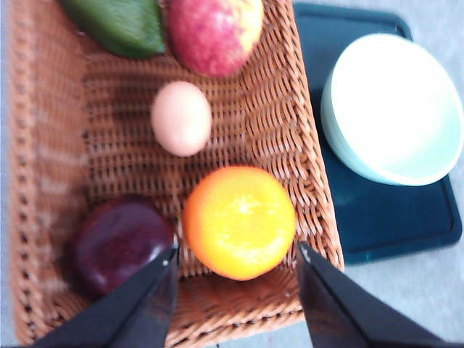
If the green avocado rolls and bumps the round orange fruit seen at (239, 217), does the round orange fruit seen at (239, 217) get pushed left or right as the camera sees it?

right

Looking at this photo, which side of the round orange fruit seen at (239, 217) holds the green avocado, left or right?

left

